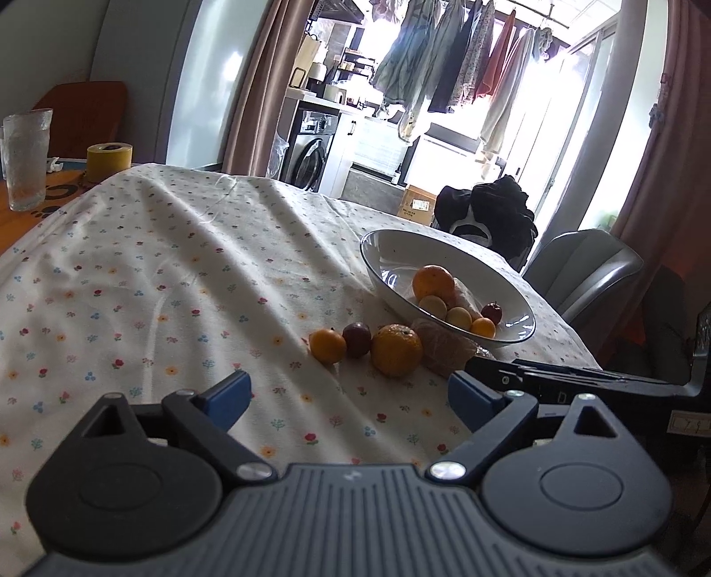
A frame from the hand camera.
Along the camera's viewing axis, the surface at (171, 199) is 34.1 cm out.
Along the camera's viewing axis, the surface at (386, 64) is 172.1 cm out.
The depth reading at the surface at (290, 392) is 19.3 cm.
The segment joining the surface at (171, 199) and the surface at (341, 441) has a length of 33.2 cm.
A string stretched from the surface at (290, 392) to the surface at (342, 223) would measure 30.9 cm.
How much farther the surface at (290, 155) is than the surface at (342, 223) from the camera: 112.1 cm.
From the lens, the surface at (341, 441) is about 17.3 cm away.
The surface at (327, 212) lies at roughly 48.2 cm from the camera.
